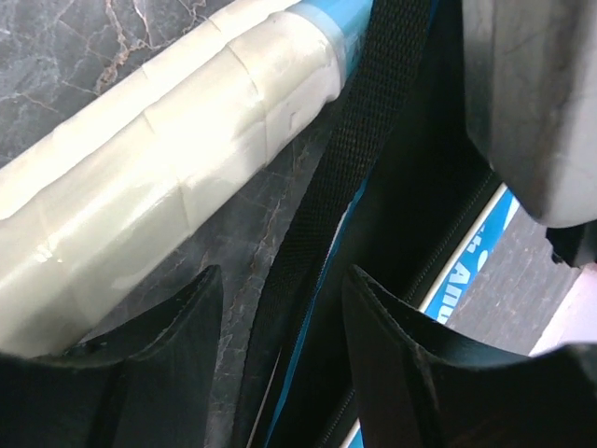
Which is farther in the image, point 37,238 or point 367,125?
point 367,125

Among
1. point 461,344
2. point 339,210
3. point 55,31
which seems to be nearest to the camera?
point 461,344

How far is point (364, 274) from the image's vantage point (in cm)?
12.8

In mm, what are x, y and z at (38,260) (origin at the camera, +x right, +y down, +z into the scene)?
(-56, 8, 85)

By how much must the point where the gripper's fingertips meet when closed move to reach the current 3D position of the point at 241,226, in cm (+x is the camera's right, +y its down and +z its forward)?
(-1.9, -1.6, 2.6)

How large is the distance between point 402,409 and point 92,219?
74 millimetres

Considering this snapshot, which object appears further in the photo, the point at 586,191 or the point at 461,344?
the point at 461,344

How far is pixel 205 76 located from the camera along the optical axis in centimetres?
9.9

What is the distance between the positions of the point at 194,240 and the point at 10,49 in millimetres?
86

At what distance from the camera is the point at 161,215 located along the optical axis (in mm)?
95

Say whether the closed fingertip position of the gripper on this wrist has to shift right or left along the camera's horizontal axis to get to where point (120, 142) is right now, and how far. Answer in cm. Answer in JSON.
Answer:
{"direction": "left", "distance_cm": 3.6}

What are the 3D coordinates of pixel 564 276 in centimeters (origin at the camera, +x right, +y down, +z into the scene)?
(33.3, 6.6, 51.0)

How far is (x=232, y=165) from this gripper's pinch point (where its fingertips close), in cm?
5.8

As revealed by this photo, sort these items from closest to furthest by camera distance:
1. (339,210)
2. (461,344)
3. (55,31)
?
(461,344), (55,31), (339,210)

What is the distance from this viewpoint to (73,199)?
8.9cm

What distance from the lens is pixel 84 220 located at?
0.088m

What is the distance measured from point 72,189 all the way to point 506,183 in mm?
88

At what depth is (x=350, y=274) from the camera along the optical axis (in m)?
0.130

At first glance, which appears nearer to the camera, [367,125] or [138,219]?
[138,219]

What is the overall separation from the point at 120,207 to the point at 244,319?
0.117 metres

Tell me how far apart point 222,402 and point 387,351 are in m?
0.152

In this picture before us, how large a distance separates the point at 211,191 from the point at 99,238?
2.8 centimetres

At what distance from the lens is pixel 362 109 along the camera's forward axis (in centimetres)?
12.2

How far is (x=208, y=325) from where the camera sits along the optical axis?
113 millimetres

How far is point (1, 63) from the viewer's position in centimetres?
10.7

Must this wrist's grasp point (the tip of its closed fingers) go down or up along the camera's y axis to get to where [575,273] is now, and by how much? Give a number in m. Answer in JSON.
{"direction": "down", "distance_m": 0.047}

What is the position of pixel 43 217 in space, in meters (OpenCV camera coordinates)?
(-0.057, -0.002, 0.087)
